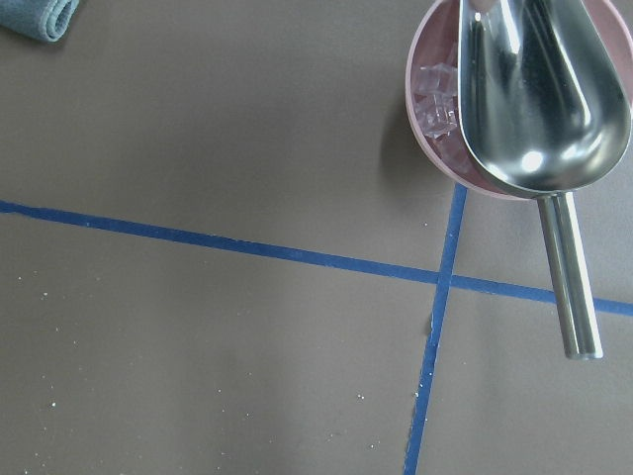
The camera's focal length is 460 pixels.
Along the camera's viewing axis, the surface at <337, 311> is 365 millimeters out.
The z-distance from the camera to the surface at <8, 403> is 367 millimeters.
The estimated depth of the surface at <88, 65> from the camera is 357 millimeters.
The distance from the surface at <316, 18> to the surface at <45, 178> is 248 millimeters.
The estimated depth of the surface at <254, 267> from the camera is 363 millimeters.
